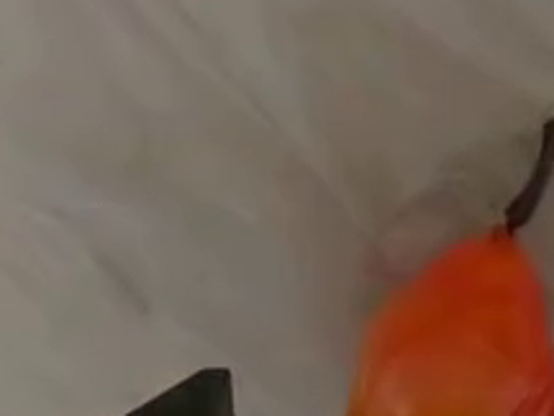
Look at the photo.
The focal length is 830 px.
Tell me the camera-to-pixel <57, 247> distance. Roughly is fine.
13cm
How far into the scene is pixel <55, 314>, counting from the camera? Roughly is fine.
13cm
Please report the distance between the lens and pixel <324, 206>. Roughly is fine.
11cm
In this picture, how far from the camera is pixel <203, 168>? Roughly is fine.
12cm
